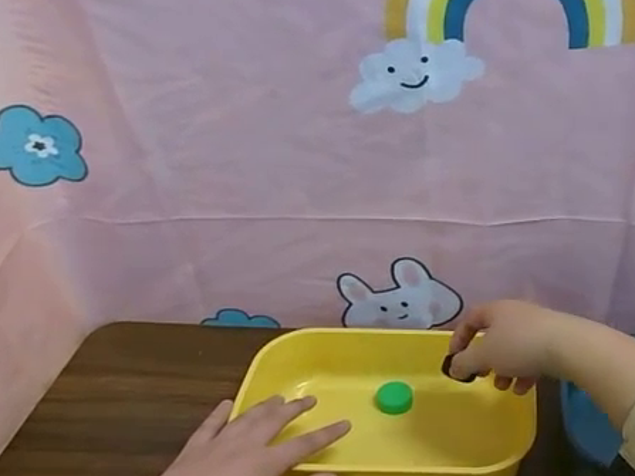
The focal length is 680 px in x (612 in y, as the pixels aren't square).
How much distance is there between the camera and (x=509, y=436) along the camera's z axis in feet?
1.955

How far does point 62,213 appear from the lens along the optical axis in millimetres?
714

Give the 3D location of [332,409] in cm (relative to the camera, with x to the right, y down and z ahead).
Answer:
(1.3, 17.3, 62.4)

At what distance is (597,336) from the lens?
0.400m

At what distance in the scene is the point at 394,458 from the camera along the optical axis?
23.28 inches

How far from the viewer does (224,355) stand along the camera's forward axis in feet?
2.433

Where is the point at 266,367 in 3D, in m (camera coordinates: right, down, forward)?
(-0.044, 0.129, 0.638)

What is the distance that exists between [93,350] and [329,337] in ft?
0.807

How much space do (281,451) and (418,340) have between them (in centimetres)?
20.3

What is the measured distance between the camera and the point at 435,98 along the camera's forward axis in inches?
21.30

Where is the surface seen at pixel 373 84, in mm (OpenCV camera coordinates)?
(44, -131, 546)

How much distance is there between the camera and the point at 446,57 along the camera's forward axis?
1.714 ft

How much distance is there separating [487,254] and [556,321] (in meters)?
0.199

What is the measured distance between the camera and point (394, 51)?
1.734 ft

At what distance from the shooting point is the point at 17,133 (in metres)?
0.658
